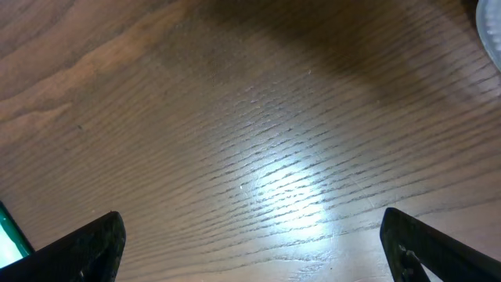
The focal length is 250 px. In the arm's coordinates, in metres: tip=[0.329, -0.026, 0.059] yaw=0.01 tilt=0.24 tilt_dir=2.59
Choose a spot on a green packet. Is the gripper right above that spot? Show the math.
Green packet: at (16, 249)
Spot straight below the gripper: (271, 161)
Offset right in the image ≈ -0.237 m
Offset up in the image ≈ -0.109 m
Image right, in the arm's axes = (cos(yaw), sin(yaw)) = (cos(0.01), sin(0.01)) = (1.000, 0.010)
Image up, in the arm's axes = (-sin(yaw), cos(yaw)) = (-0.010, 1.000)
Move = offset right × image right + offset up × image up = -0.237 × (1.000, 0.010) + (-0.109) × (-0.010, 1.000) = (-0.236, -0.111) m
New position = tip + move = (0.329, -0.026) + (-0.236, -0.111) = (0.093, -0.137) m
Distance to move = √((-0.236)² + (-0.111)²) = 0.261 m
Lined up (within 0.02 m)? 0.261 ≥ 0.02, so no
